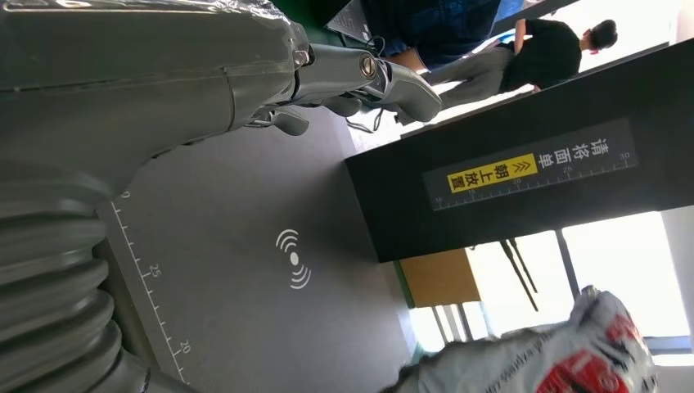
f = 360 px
What's the range from the camera to the surface at (540, 113)? Measure in centimeters.

Approximately 35.6 cm

What's the range from the camera to the surface at (632, 162)? Measure in centimeters.

Approximately 33.0 cm

What's the range from the camera to the surface at (552, 108)? Measure in centimeters.

Approximately 35.0 cm

What's the range from the camera to the surface at (640, 71)? Measure in centimeters.

Approximately 31.4 cm

What's the range from the camera to the surface at (641, 165)? Measure in centimeters.

Approximately 32.8 cm

